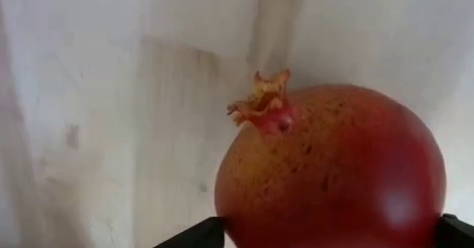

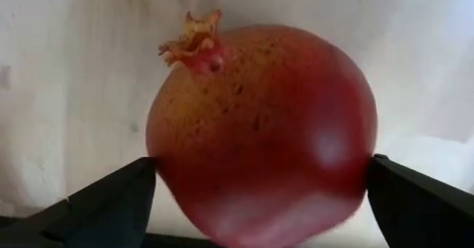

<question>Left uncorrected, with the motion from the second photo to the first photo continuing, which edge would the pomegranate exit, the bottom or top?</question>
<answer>bottom</answer>
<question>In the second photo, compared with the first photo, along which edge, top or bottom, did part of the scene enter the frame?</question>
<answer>bottom</answer>
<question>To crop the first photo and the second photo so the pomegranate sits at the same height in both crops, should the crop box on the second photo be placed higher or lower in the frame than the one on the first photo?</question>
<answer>higher</answer>
